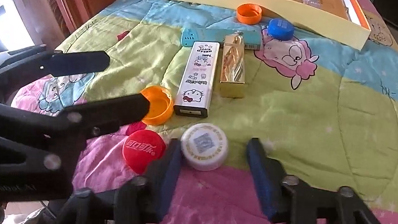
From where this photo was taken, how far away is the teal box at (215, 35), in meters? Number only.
0.189

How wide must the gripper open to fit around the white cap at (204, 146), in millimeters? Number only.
28

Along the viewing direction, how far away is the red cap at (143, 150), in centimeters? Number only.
11.3

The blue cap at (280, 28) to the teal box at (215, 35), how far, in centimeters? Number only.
7.3

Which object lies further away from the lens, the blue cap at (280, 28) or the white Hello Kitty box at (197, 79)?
blue cap

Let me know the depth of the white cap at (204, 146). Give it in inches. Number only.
4.5

